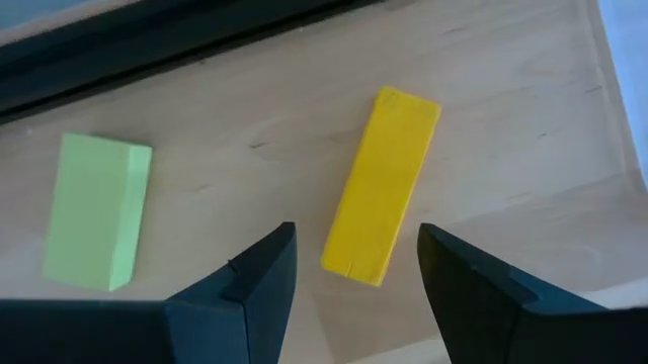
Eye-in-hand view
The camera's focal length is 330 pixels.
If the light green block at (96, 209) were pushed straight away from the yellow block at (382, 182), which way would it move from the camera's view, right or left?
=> left
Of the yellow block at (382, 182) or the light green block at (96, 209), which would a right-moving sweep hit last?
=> the yellow block
